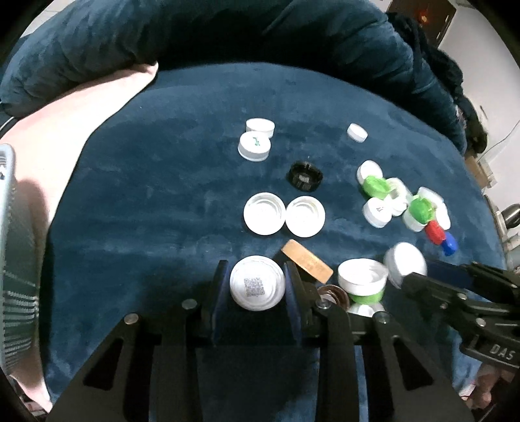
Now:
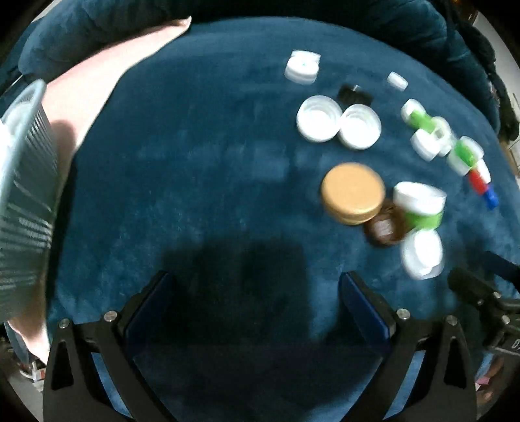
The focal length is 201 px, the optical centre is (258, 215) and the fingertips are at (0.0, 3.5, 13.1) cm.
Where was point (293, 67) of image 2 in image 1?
[246, 146]
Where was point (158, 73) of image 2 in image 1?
[120, 142]
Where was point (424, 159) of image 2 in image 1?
[376, 226]
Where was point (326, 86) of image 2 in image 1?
[278, 165]
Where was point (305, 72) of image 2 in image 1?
[257, 152]
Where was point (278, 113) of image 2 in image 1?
[226, 207]
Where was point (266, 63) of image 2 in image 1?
[220, 137]
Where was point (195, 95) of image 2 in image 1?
[152, 178]
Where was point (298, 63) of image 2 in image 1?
[251, 142]
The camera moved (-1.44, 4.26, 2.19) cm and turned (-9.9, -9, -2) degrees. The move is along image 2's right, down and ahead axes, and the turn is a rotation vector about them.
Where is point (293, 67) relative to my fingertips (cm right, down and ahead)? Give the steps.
In image 1: (246, 146)
Lens distortion: too large to triangulate
Depth by eye ≈ 14.6 cm
Right of the camera ≈ 3.2 cm
Down from the camera ≈ -13.8 cm
From the fingertips = (right, down, depth) - fingertips = (3.2, -13.8, 14.6) - (0.0, 3.5, 13.1) = (3.2, -17.3, 1.5) cm
Between the fingers? no
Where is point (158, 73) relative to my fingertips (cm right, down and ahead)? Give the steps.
In image 1: (120, 142)
Lens distortion: too large to triangulate
Depth by eye ≈ 16.4 cm
Right of the camera ≈ -11.4 cm
Down from the camera ≈ -16.2 cm
From the fingertips = (right, down, depth) - fingertips = (-11.4, -16.2, 16.4) - (0.0, 3.5, 13.1) = (-11.4, -19.7, 3.3) cm
Between the fingers? no
